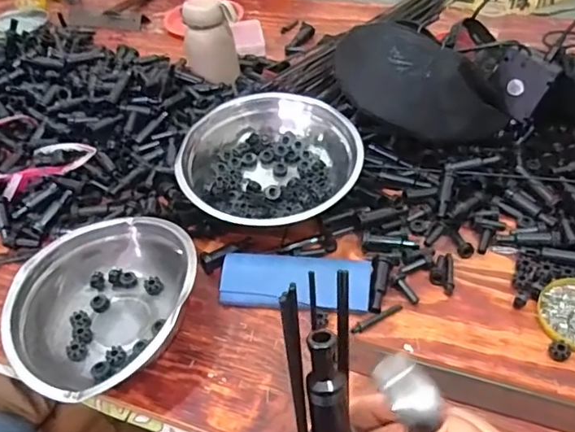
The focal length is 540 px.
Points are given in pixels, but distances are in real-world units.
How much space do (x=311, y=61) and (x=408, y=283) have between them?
19.12 inches

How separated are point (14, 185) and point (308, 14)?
0.694m

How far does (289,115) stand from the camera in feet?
2.222

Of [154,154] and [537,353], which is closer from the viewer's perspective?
[537,353]

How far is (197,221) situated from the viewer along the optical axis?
0.656 m

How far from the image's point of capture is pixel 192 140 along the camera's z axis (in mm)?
682

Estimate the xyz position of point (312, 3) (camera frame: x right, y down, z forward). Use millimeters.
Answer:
(55, -458, 1163)

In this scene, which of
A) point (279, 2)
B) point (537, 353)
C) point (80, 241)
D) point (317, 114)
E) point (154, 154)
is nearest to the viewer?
point (537, 353)

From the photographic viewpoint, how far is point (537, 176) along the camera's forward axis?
673mm

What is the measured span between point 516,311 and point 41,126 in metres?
0.725

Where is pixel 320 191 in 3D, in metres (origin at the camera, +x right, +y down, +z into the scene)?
(0.041, -0.031, 0.673)

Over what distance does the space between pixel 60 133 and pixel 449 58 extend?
1.851ft

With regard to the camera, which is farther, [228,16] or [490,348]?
[228,16]

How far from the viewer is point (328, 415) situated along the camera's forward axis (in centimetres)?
24.4

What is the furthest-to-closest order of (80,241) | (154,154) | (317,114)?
(154,154) > (317,114) > (80,241)

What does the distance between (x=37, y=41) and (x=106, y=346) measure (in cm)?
68.4

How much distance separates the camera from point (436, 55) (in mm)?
681

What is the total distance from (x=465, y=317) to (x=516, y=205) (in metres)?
0.170

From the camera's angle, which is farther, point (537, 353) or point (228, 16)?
point (228, 16)

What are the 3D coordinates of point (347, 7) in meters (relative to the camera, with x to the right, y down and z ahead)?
(0.127, -0.440, 1.137)

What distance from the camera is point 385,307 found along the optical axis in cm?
57.3

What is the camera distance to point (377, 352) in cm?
54.2

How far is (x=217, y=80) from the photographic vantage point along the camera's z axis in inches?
35.46
